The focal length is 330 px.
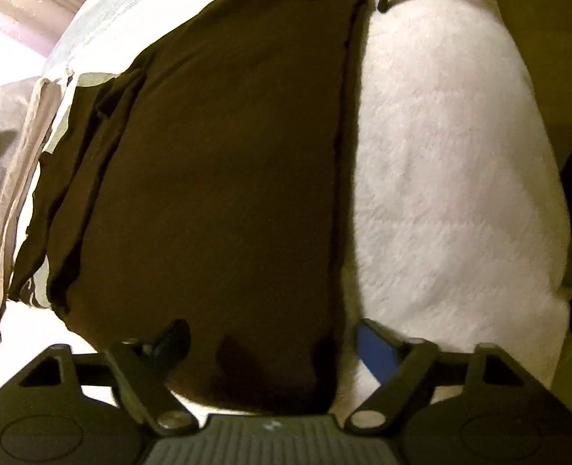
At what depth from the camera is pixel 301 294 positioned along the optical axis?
16.2 cm

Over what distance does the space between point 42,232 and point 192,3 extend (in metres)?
0.364

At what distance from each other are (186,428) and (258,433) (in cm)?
1.5

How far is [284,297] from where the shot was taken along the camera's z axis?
0.541ft

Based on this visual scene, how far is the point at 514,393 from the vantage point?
61 millimetres

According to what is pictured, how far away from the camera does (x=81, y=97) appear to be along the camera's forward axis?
1.334 feet

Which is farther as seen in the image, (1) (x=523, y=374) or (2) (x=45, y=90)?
(2) (x=45, y=90)

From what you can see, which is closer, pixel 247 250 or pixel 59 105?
pixel 247 250

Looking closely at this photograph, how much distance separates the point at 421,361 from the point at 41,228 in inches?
18.71

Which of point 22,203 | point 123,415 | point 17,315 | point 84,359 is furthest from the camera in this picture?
point 22,203

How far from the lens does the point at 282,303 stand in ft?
0.540

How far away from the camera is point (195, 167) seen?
220 millimetres

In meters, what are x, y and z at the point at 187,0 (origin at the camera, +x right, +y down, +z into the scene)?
(-0.130, -0.320, 0.357)

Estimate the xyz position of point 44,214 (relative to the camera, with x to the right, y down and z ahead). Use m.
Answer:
(-0.333, -0.032, 0.371)

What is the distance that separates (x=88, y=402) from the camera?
5.9 centimetres

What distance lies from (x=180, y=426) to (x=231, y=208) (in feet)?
0.482

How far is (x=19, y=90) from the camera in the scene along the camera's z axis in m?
0.539

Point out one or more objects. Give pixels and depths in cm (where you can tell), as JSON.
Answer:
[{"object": "brown cloth", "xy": [228, 177]}, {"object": "beige cloth", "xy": [11, 213], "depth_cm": 51.5}, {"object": "white blanket", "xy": [449, 177]}]
